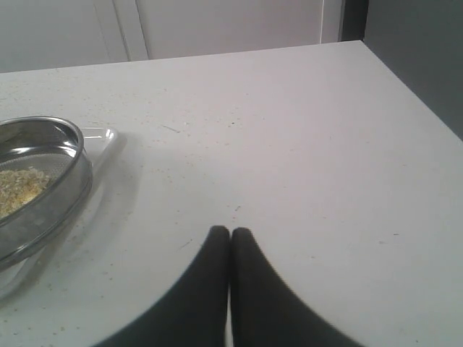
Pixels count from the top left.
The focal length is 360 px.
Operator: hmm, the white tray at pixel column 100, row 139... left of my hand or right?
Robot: left
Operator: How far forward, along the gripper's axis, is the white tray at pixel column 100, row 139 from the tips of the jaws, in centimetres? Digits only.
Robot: 35.0
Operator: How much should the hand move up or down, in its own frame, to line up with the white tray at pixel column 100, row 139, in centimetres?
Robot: down by 6.8
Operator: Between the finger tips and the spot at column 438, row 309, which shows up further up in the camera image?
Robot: the finger tips
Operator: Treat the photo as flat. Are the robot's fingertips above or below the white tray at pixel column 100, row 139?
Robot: below
